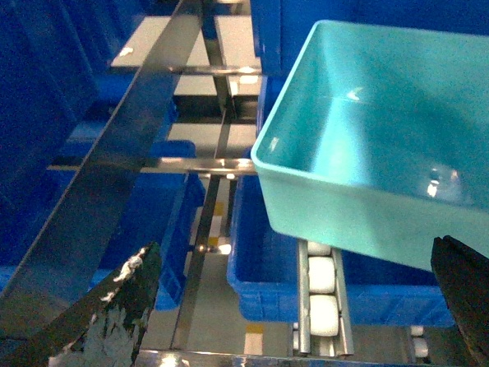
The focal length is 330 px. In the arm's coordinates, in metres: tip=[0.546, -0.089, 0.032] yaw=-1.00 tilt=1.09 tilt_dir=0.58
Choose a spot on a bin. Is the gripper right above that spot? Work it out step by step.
Bin: pixel (394, 145)
Where the gripper would land: (295, 331)
Offset right in the picture ≈ 0.125 m
Offset up in the picture ≈ 0.193 m
Picture right, in the arm's axes = (cos(yaw), sin(yaw)) = (cos(-1.00), sin(-1.00)) = (0.540, -0.841)
Picture up, in the arm's axes = (-sin(yaw), cos(yaw)) = (0.841, 0.540)
Move = offset right × picture right + offset up × picture up = 0.125 × (0.540, -0.841) + 0.193 × (0.841, 0.540) = (0.230, -0.001) m
Target = tip + move = (0.546, -0.089) + (0.230, -0.001) = (0.776, -0.090) m
Distance to move = √(0.230² + (-0.001)²) = 0.230 m
Lined up (within 0.02 m)? 0.230 ≥ 0.02, so no
